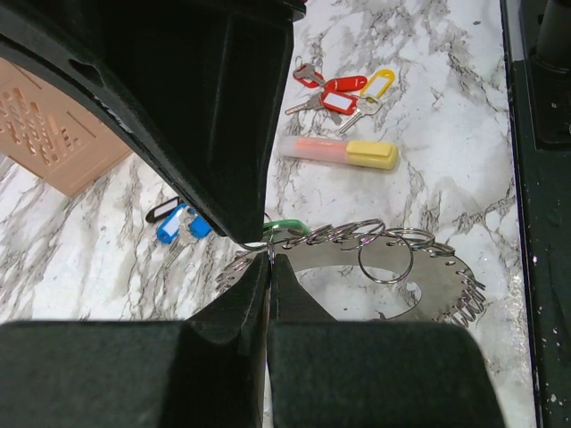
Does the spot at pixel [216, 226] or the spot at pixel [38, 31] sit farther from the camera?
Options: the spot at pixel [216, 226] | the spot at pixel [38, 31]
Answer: the spot at pixel [216, 226]
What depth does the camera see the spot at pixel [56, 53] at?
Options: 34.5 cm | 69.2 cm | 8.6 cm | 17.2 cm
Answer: 8.6 cm
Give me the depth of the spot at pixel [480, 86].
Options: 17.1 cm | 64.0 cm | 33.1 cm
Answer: 33.1 cm
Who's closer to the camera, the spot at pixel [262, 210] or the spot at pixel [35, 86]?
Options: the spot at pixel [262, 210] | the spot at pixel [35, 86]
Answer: the spot at pixel [262, 210]
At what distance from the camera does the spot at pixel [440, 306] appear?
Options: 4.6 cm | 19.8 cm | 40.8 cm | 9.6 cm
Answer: 19.8 cm
